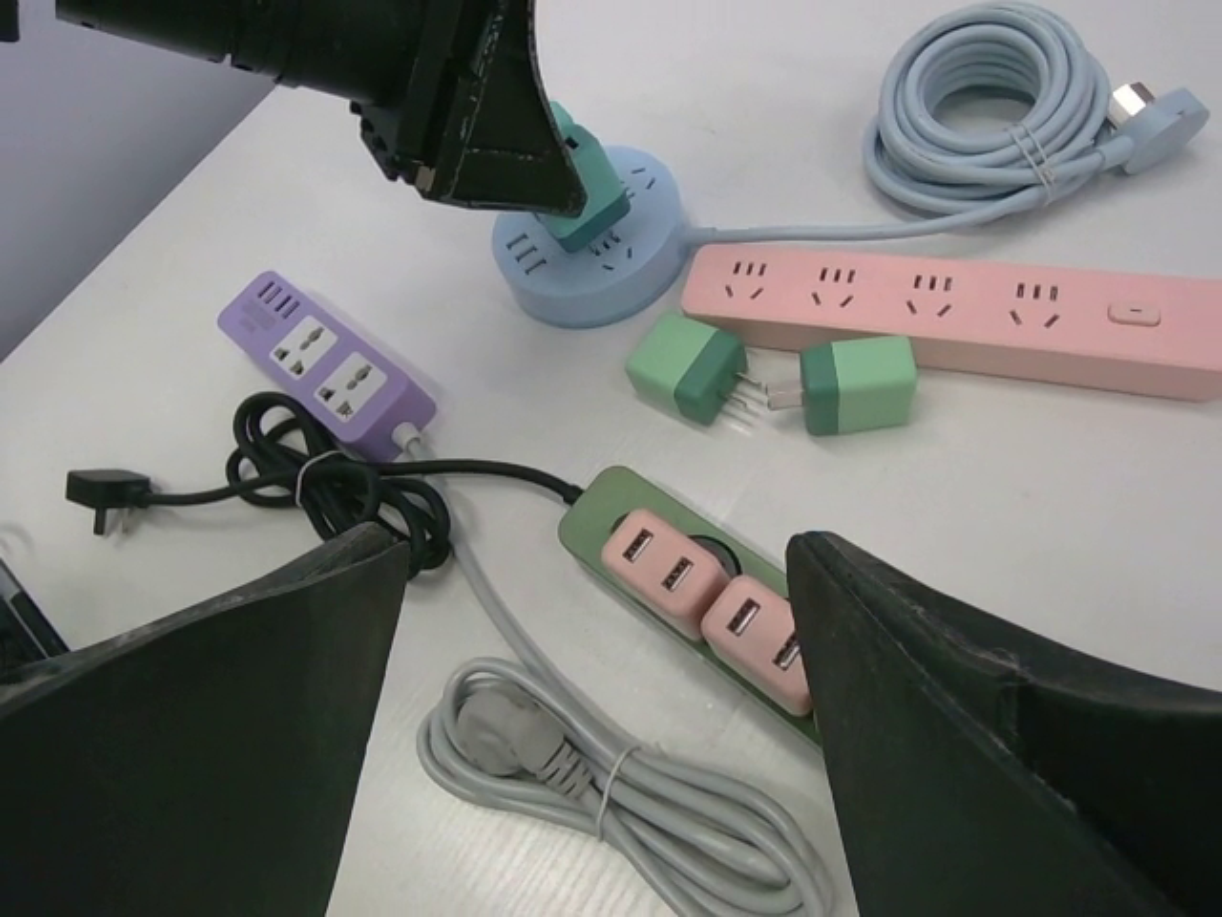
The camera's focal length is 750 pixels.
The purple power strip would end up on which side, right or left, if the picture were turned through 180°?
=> Right
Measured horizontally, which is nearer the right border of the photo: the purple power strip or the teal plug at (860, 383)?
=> The teal plug
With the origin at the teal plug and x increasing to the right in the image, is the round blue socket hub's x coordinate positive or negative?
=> Negative
